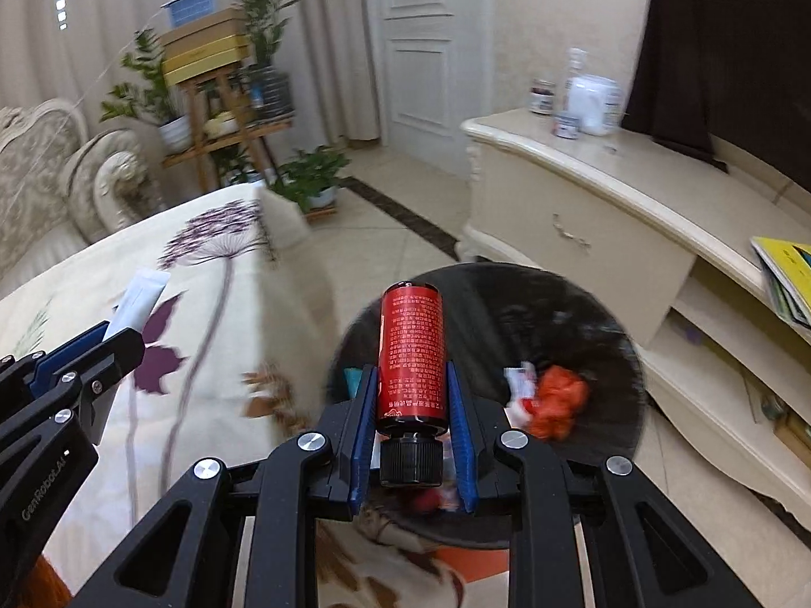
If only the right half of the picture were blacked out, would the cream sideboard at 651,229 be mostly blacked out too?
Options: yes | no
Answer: yes
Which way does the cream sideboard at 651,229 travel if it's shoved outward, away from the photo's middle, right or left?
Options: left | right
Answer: right
